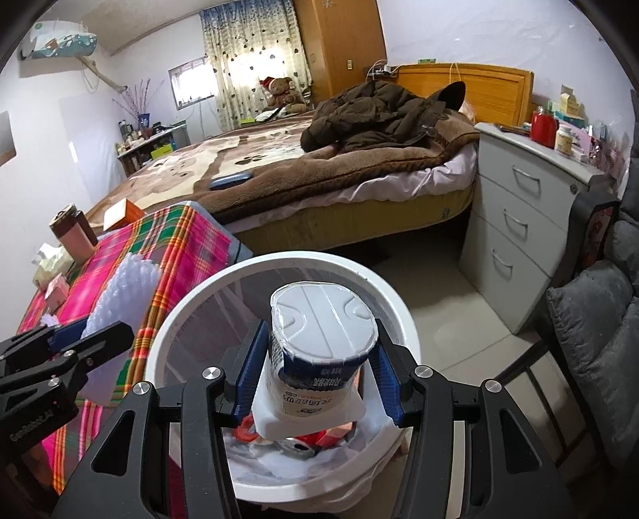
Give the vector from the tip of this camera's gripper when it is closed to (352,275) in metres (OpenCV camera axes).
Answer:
(0.036, -0.027, 0.103)

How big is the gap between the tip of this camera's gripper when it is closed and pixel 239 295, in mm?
167

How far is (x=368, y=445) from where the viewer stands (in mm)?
115

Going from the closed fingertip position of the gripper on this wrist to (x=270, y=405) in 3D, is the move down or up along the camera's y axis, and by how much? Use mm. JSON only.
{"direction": "down", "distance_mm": 31}

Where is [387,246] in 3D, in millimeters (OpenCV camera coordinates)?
(314, -80, 1010)

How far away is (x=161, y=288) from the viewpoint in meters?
0.270

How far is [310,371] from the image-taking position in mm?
79

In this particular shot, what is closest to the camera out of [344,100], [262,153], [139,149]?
[344,100]

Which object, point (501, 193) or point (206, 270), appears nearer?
point (206, 270)

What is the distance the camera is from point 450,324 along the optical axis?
699mm

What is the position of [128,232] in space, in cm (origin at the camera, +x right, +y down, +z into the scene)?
(-39.4, -7.0, 41.5)

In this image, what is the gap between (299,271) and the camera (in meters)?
0.267

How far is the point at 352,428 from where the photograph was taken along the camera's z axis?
172mm

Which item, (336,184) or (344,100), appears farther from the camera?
(344,100)

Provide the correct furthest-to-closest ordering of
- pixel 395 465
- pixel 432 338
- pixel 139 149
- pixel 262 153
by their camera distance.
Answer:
pixel 139 149, pixel 262 153, pixel 432 338, pixel 395 465

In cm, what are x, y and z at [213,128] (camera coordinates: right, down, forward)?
(-107.1, -146.7, 218.8)

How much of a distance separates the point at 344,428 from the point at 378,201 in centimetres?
58.1

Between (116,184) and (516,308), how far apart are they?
2.915m

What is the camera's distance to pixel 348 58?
4.594 ft

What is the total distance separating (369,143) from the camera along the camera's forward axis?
68.5 centimetres

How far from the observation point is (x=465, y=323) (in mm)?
685

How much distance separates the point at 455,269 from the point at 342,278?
0.815 m

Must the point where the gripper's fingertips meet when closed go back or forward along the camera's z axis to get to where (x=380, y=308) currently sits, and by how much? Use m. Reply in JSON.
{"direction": "forward", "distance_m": 0.082}

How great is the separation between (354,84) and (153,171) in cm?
160.0

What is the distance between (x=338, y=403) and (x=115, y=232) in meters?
0.583

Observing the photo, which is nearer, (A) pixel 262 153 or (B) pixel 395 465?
(B) pixel 395 465

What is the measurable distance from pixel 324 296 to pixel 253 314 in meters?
0.208
